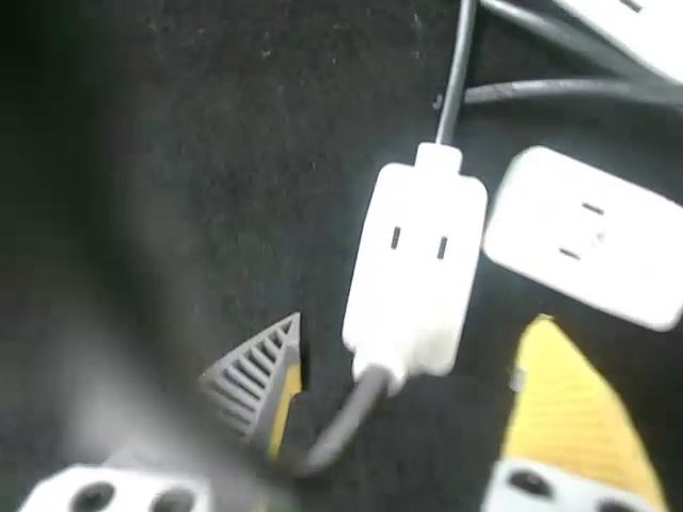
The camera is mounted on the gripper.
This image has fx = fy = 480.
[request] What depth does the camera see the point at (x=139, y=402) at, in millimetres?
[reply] Roughly 149 mm.
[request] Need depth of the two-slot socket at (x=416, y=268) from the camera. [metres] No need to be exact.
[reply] That's 0.12 m.
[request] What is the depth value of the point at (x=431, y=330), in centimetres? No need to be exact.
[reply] Roughly 12 cm from the viewpoint.
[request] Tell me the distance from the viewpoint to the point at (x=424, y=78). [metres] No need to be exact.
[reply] That's 0.13 m.
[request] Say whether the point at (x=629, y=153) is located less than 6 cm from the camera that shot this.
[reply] Nope.
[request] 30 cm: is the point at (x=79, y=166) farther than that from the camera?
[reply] Nope.
